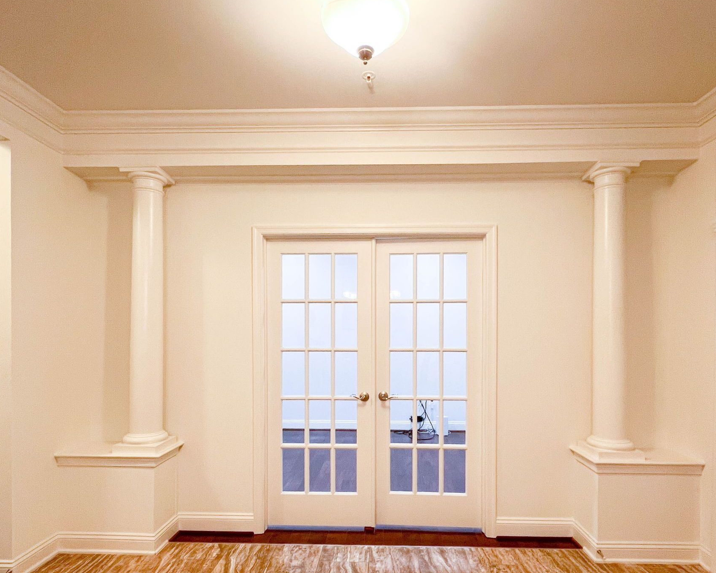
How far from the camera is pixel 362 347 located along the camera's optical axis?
125 inches

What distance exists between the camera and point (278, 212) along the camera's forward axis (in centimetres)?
320

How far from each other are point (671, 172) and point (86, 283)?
4010 mm

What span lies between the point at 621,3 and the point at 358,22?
115 cm

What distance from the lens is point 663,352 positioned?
2.96m

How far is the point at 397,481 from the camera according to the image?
318 cm

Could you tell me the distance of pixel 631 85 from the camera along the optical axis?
98.2 inches

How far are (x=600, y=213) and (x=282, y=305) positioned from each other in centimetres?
221

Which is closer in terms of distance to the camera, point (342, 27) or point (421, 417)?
point (342, 27)

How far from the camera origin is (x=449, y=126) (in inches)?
113

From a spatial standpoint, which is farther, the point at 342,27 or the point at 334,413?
the point at 334,413

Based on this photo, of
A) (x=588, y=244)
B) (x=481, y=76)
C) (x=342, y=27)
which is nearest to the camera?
(x=342, y=27)

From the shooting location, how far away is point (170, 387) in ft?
10.5

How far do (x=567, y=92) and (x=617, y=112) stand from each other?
0.42 meters

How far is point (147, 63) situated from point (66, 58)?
0.39 meters

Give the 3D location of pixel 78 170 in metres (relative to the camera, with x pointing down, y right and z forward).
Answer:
(-0.76, -1.84, 3.08)

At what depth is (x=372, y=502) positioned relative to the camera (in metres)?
3.12

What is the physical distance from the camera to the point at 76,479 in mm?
2891

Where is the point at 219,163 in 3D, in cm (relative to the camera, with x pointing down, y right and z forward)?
(-78, -89, 297)

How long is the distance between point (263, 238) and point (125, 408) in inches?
59.3

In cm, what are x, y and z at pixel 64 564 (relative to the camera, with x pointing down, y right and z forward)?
(166, -175, 275)

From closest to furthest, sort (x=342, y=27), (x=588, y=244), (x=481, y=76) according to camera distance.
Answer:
(x=342, y=27) < (x=481, y=76) < (x=588, y=244)

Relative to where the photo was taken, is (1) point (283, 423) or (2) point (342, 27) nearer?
(2) point (342, 27)
